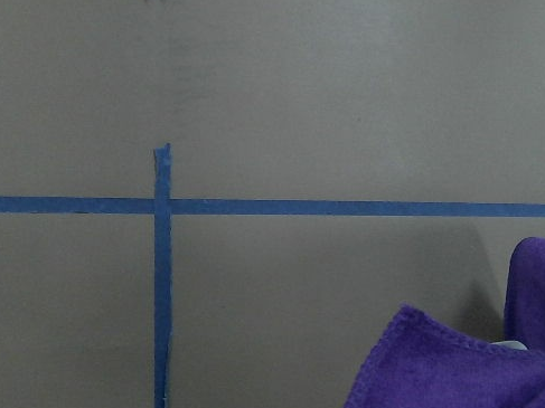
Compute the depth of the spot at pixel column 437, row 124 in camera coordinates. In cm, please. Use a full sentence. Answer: Relative to the camera, the spot at pixel column 437, row 124 sits at a depth of 37.8 centimeters.
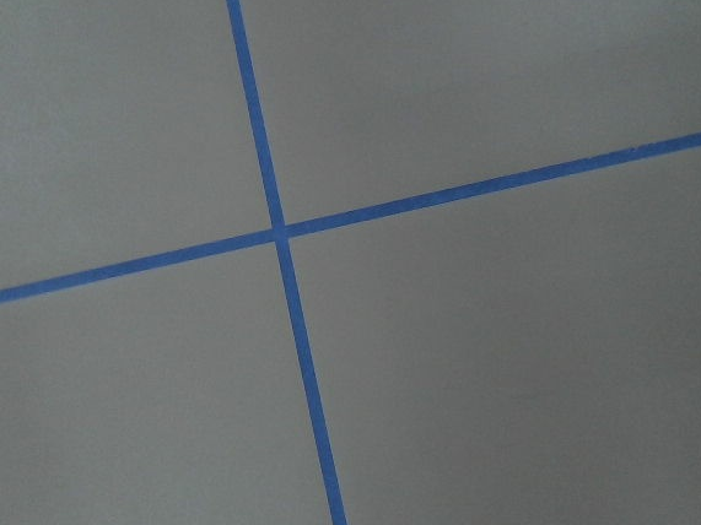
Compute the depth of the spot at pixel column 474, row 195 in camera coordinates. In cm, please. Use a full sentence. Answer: Relative to the camera, the spot at pixel column 474, row 195 sits at a depth of 42.5 centimeters.
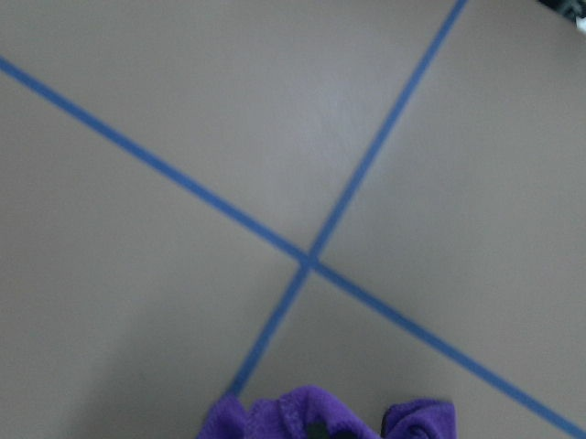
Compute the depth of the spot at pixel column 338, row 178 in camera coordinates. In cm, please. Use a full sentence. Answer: Relative to the camera, the spot at pixel column 338, row 178 sits at a depth of 36.5 centimeters.
